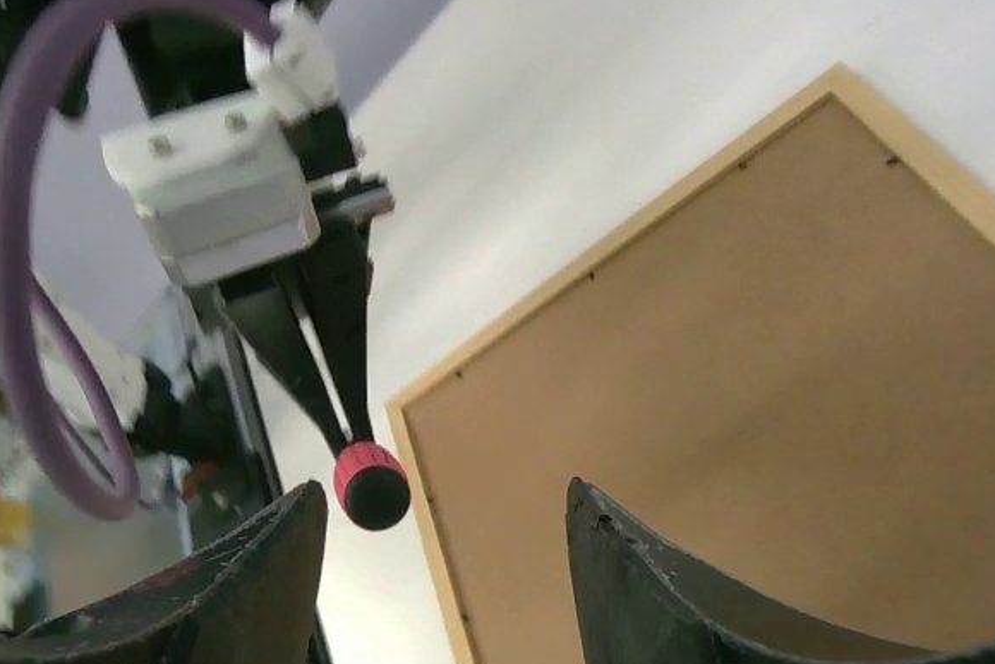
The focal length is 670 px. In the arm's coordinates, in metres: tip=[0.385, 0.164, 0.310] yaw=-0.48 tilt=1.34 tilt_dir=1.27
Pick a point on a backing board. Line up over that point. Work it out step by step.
Backing board: pixel (774, 362)
Spot straight below the gripper: (757, 614)
Error right in the image ≈ 0.033 m
Error up in the image ≈ 0.144 m
Image right, in the arm's axes = (cos(yaw), sin(yaw)) = (cos(-0.48), sin(-0.48)) = (0.887, -0.462)
Image up, in the arm's axes = (-sin(yaw), cos(yaw)) = (0.462, 0.887)
Move = error right × image right + error up × image up = 0.033 × (0.887, -0.462) + 0.144 × (0.462, 0.887) = (0.096, 0.112) m
Target = tip + move = (0.385, 0.164) + (0.096, 0.112) = (0.481, 0.276) m
Length of the move = √(0.096² + 0.112²) = 0.148 m
Already lined up (within 0.02 m)? 0.148 ≥ 0.02, so no
